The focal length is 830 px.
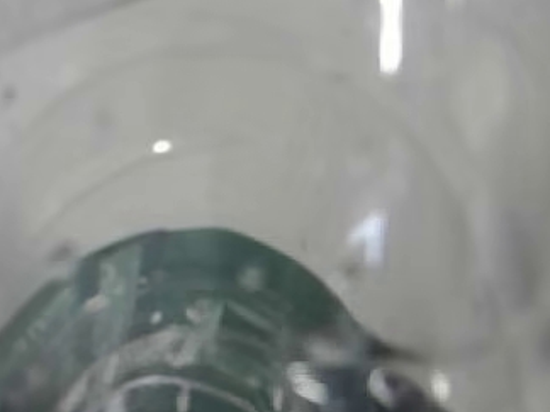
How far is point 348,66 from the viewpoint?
13.55 inches

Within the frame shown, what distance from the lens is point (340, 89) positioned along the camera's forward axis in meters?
0.334

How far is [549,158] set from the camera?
0.324m

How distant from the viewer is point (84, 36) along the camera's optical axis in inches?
12.89

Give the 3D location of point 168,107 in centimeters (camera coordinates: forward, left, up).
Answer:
(30.8, 3.9, 3.7)

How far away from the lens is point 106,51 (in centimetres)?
32.3

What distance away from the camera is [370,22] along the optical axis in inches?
14.38

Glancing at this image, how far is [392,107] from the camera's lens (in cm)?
33.1

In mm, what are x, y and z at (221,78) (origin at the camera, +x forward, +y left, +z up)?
(323, 21, 50)

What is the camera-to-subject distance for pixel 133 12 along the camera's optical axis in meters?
0.344

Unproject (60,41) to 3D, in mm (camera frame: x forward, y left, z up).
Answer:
(324, 86, 66)

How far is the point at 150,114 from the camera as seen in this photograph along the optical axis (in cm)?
30.4
